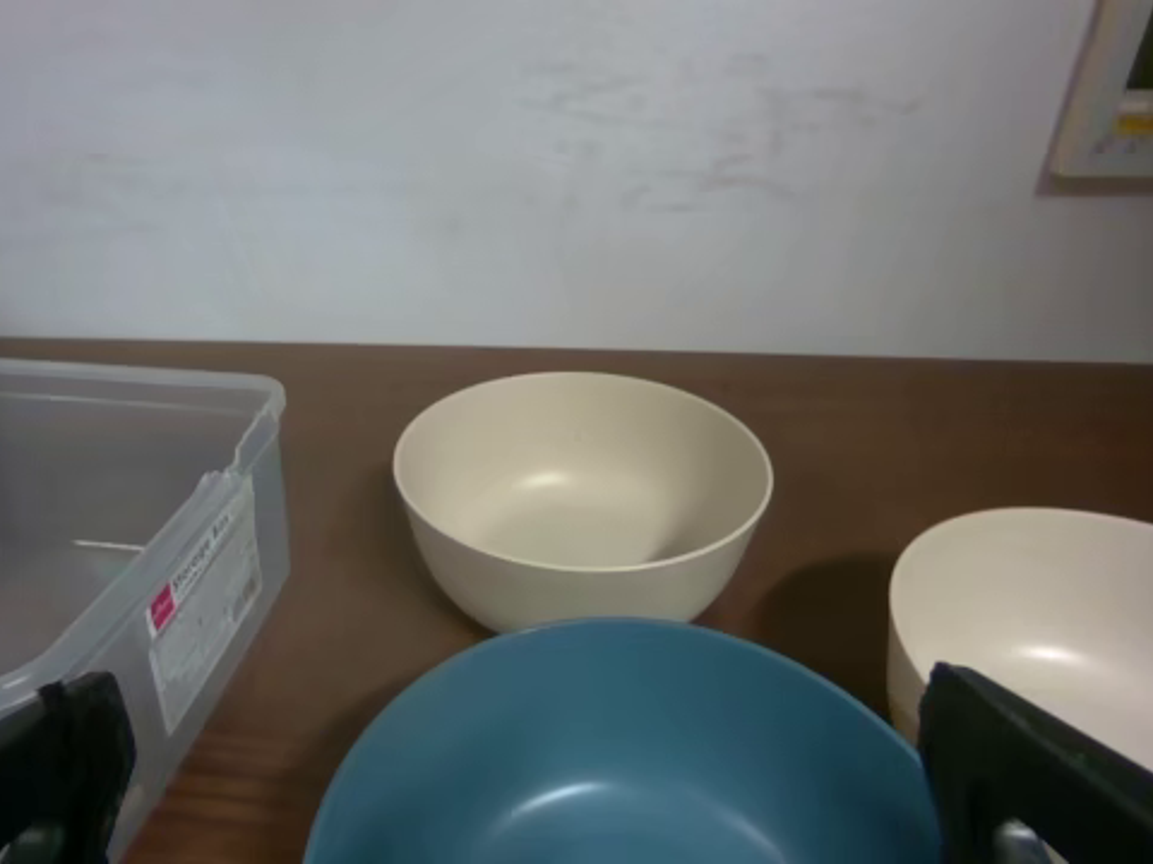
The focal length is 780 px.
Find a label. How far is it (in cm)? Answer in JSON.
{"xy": [205, 601], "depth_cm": 28.4}
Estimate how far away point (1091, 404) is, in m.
0.548
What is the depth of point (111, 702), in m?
0.093
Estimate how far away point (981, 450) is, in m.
0.494
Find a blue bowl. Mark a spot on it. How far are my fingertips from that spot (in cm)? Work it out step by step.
Where the fingertips would meet: pixel (503, 715), depth ≈ 9.5 cm
Blue bowl: pixel (625, 742), depth ≈ 26.3 cm
Forward = object depth − fingertip depth = 26.3 − 9.5 = 16.8 cm
Right of the fingertips ≈ 4.1 cm
Down from the fingertips ≈ 7.2 cm
Distance = √(forward² + right² + down²) = √(16.8² + 4.1² + 7.2²) = 18.7 cm
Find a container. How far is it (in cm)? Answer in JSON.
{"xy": [39, 500], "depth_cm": 38.9}
